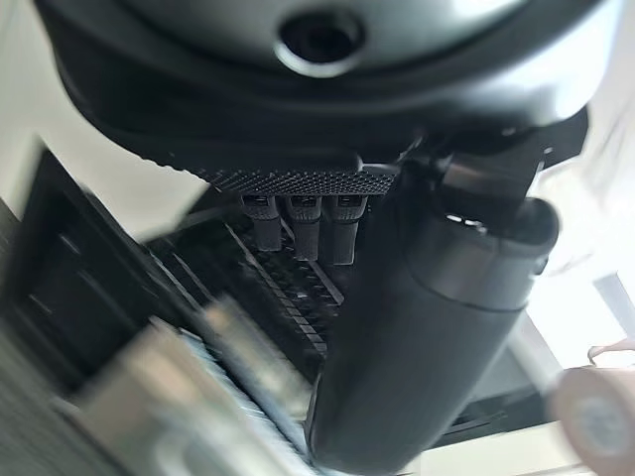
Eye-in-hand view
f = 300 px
Pick the farther one: the point at (150, 44) or the point at (284, 170).
Answer: The point at (284, 170).
I'd like the distance from the camera to the point at (395, 450).
Answer: 0.084 m.
What's the straight distance from the point at (404, 411) over to the point at (395, 450)?
Answer: 0.017 m.
How far from the point at (150, 44) is the point at (420, 437)?
Answer: 0.101 m.
From the camera, how far is the point at (156, 157)?
Answer: 0.061 m.
Q: distance between the point at (284, 170) and the point at (156, 157)?
Answer: 0.025 m.
